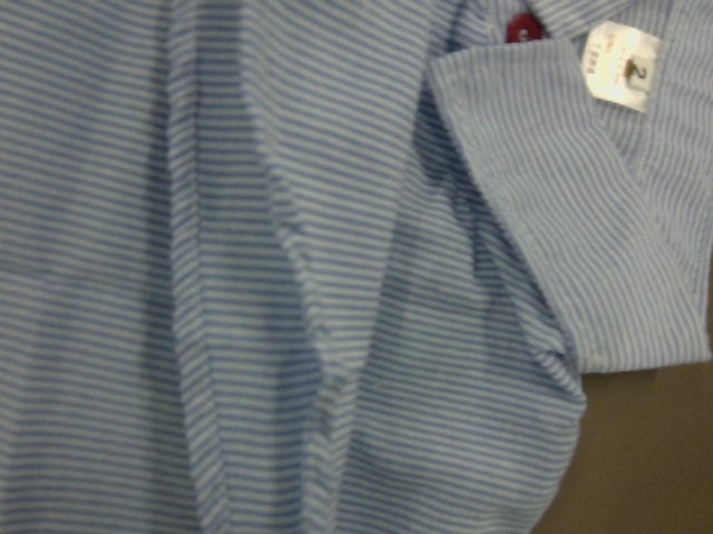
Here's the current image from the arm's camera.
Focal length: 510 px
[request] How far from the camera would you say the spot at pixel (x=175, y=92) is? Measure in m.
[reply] 0.122m.
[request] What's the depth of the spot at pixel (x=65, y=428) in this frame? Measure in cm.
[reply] 12.1cm.
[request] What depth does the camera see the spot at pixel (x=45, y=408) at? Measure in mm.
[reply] 120mm.
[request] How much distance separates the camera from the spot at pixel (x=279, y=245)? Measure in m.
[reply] 0.118m.
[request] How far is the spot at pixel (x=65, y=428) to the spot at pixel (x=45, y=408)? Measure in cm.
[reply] 0.7cm.
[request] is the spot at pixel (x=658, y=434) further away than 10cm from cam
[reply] Yep.
